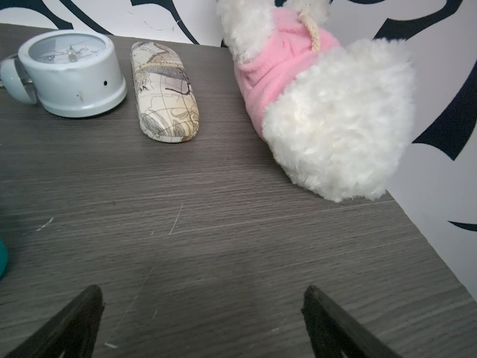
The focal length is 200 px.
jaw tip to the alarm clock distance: 0.199 meters
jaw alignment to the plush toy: right by 0.077 meters, up by 0.067 meters
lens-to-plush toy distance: 0.140 meters
